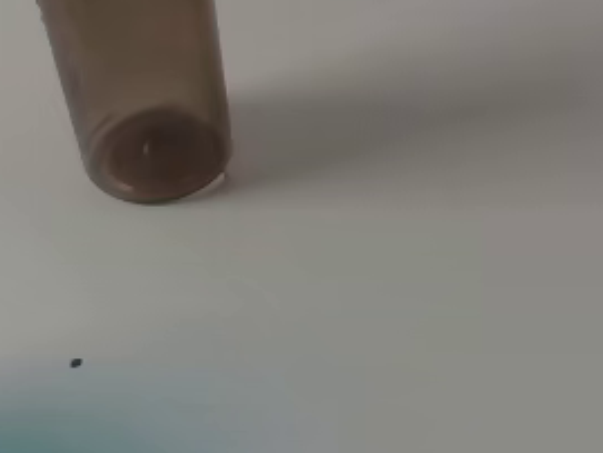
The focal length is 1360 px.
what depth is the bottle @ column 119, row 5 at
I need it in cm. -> Close to 46.2 cm.
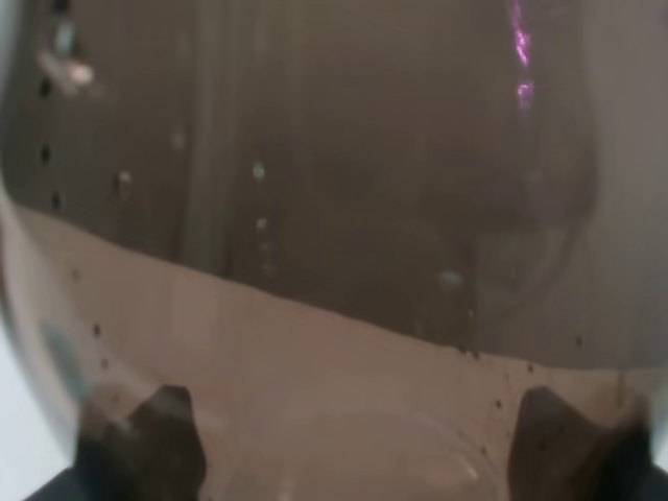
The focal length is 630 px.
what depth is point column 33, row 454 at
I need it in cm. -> Close to 25.8 cm.
